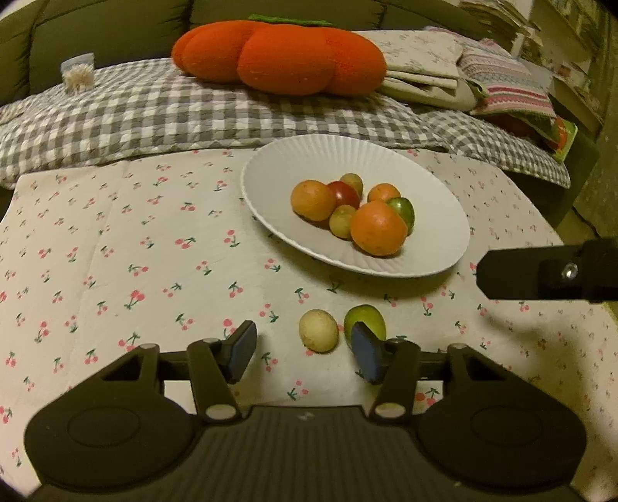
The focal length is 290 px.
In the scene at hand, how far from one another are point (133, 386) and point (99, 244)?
0.205 meters

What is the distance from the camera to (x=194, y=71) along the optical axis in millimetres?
320

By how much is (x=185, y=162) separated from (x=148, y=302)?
19.3 centimetres

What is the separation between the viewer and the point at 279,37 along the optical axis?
29.3cm

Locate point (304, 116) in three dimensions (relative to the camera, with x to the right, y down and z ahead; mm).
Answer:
(-1, -195, 358)

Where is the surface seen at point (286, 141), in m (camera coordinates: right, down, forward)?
(-0.020, -0.126, 0.288)

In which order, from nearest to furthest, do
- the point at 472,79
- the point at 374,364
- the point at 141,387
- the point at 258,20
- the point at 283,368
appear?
1. the point at 141,387
2. the point at 374,364
3. the point at 283,368
4. the point at 258,20
5. the point at 472,79

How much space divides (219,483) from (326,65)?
40.9cm

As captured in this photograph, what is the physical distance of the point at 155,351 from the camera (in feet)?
0.285

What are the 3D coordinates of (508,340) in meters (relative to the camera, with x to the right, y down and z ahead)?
(0.176, 0.070, 0.197)

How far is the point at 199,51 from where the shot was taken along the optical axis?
294 millimetres

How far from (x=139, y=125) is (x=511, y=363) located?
0.470m

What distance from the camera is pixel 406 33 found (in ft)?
1.764

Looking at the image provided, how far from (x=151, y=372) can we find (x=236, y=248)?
0.155m

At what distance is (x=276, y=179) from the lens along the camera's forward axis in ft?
0.845

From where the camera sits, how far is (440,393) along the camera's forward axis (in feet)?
0.539

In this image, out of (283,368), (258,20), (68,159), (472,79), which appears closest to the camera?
(283,368)

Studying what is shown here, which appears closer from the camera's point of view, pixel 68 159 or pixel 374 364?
pixel 374 364

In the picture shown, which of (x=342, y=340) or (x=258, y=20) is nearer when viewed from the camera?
(x=342, y=340)

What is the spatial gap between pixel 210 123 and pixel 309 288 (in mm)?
251

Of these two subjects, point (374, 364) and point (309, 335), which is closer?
point (374, 364)

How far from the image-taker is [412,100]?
538 mm

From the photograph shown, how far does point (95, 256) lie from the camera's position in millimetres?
199
